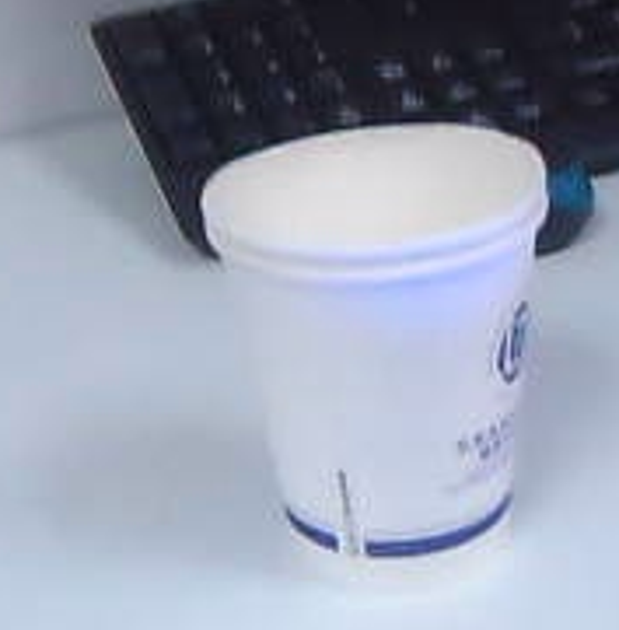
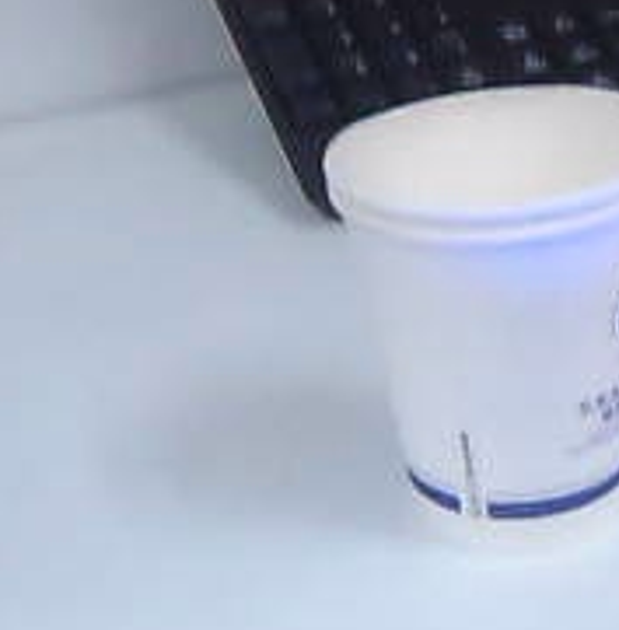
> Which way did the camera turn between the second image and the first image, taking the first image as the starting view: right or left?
left
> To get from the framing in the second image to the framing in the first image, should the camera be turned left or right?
right
